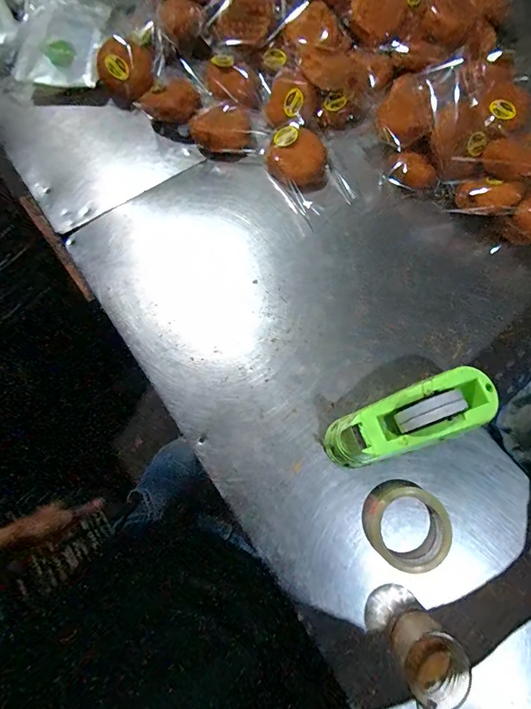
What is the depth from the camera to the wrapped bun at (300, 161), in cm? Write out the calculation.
Edge pixels: (296, 124), (296, 188)
Physical span across the view ≈ 10.6 cm
Span in the image = 188 - 124 = 64 px
Focal length ≈ 380 px
Distance = focal length * physical span / span in the image = 380 * 10.6 / 64 = 62.9 cm
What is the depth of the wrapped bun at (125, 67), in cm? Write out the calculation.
Edge pixels: (126, 39), (126, 106)
Physical span across the view ≈ 11.9 cm
Span in the image = 106 - 39 = 67 px
Distance = focal length * physical span / span in the image = 380 * 11.9 / 67 = 67.5 cm
